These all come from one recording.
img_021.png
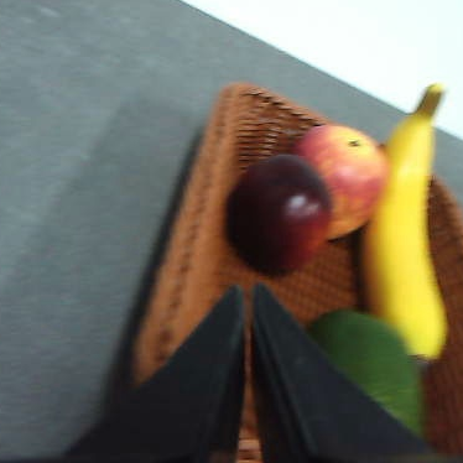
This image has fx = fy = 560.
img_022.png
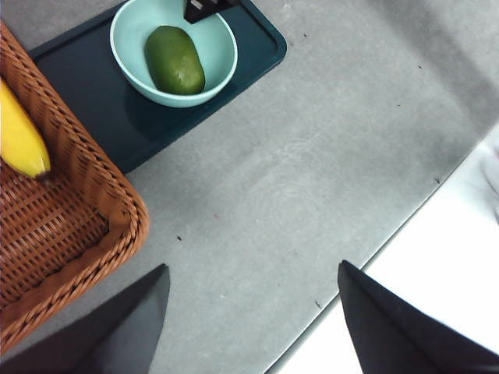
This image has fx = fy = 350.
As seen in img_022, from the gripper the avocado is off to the left.
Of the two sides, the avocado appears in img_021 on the right.
